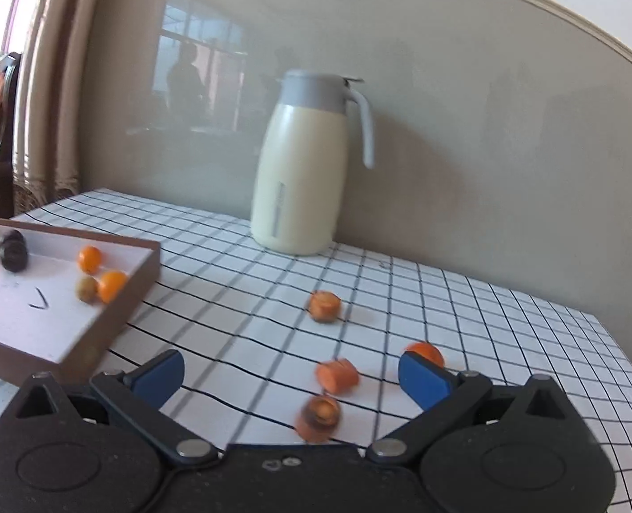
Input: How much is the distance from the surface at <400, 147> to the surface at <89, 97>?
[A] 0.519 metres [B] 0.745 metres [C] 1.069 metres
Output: B
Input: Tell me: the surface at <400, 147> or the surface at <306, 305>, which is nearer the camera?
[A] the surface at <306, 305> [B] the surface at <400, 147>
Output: A
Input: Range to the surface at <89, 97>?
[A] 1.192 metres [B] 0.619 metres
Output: B
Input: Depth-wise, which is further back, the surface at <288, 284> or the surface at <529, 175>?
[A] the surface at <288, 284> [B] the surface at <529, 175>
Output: B
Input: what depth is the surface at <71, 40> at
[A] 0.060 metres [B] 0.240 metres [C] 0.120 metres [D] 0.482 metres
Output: D
